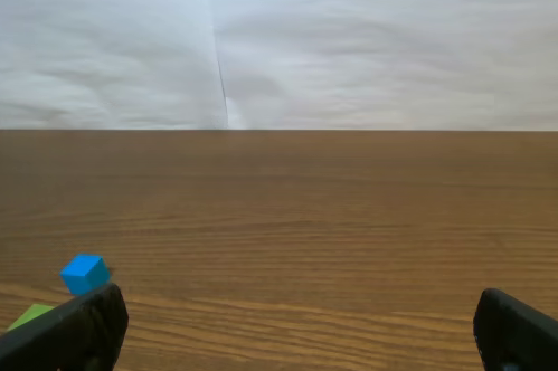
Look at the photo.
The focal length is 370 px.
how far till the fingertips are even with the small blue cube at <84, 274>
I need it in millimetres. Leave out the unit. -> 181
I'm aiming for the small blue cube at <84, 274>: left or right from here? -> left
